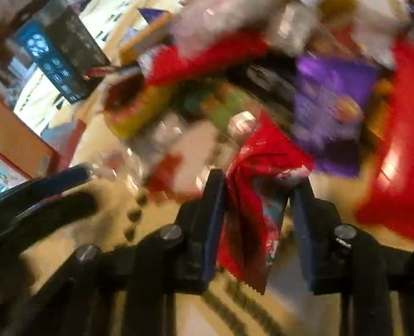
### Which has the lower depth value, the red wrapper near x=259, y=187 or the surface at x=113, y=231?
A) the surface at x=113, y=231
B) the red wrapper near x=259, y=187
B

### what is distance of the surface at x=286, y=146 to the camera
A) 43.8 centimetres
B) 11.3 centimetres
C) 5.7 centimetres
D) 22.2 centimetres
B

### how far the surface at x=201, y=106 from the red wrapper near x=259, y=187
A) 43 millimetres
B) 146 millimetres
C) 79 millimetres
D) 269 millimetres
B

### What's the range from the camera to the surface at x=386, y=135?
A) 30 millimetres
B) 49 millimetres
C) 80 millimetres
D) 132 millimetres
D

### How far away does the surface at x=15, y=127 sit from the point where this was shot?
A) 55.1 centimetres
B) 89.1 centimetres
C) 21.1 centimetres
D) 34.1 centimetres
D

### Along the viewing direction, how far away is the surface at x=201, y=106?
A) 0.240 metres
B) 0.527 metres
A

